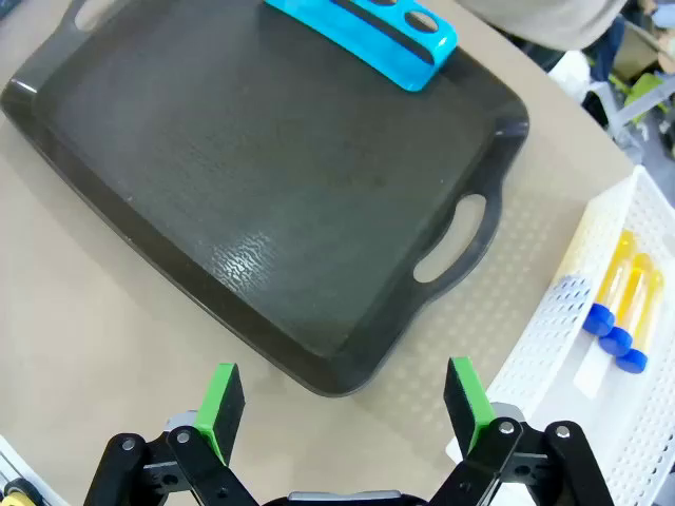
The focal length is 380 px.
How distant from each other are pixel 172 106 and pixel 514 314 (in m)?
0.316

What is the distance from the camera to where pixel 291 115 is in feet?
0.905

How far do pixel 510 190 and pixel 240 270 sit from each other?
8.99 inches

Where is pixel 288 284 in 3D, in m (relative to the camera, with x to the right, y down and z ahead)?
(-0.034, 0.017, 0.258)

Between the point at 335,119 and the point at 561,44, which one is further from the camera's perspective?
the point at 561,44

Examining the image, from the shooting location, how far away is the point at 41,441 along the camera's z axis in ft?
0.698

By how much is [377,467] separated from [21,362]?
28.9 cm

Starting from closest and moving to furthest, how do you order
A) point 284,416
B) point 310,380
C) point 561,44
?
1. point 310,380
2. point 284,416
3. point 561,44

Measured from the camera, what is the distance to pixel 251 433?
0.243 metres

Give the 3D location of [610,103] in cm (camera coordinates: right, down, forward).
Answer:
(107.5, -61.7, 115.7)

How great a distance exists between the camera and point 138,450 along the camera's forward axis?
0.275 feet

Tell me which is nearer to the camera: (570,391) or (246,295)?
(246,295)

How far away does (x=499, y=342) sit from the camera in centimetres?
27.9

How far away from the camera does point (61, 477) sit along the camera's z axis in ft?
0.692

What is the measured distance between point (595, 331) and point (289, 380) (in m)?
0.256

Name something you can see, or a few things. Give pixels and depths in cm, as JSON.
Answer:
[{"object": "dark tray", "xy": [265, 201], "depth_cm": 26.4}, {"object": "blue-capped tubes", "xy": [622, 290], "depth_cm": 27.2}, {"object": "white basket", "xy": [538, 337], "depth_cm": 25.5}]

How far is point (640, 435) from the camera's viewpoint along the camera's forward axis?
0.863ft

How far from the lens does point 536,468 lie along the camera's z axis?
85mm
